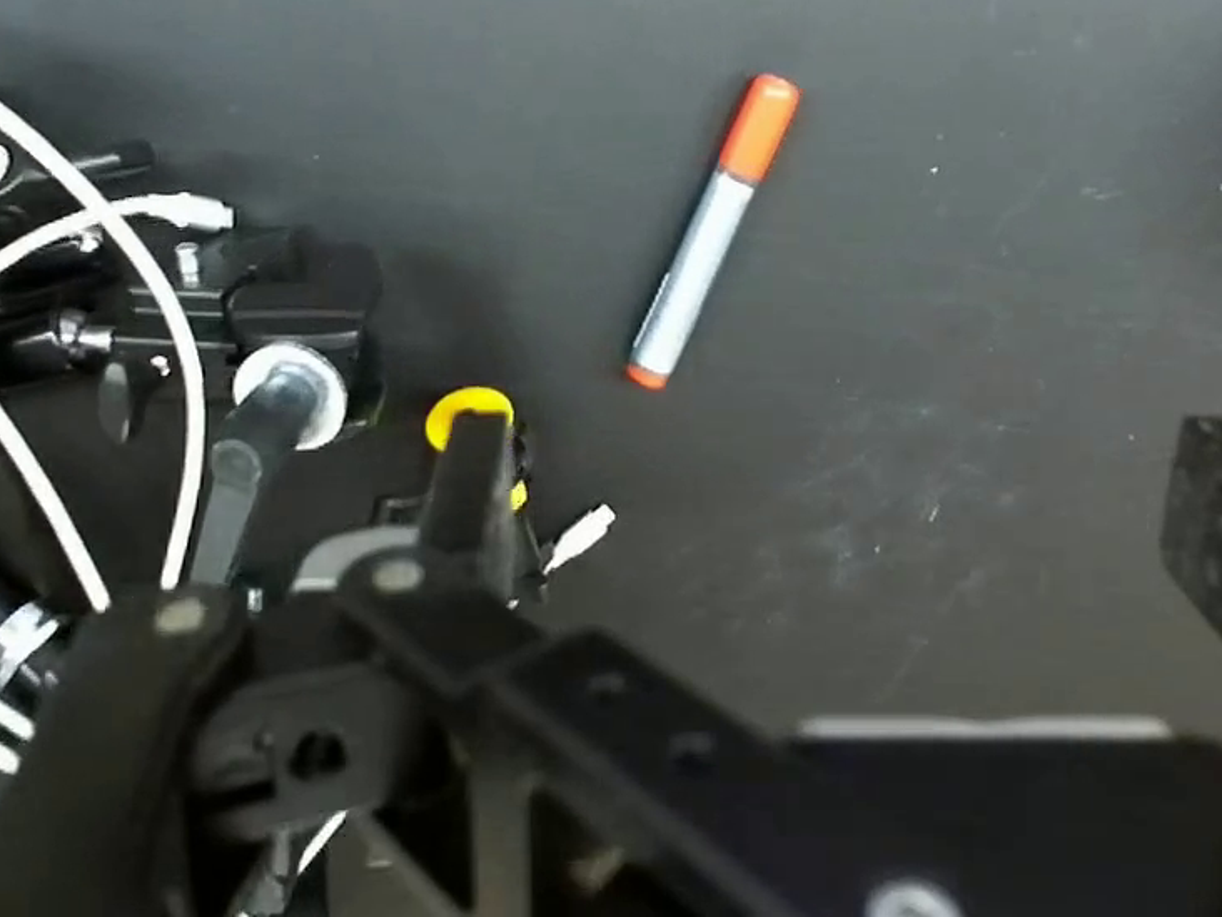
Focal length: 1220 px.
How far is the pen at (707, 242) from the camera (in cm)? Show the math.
Actual span ≈ 13.5 cm
Edges: (643, 387), (781, 77)
Span in pixels = √((781 − 643)² + (387 − 77)²) = 339 px
Distance = focal length × actual span / span in pixels = 1220 × 13.5 / 339 = 48.6 cm
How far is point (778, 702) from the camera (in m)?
0.586
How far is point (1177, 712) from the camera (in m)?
0.609
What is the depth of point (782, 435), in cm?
52.5
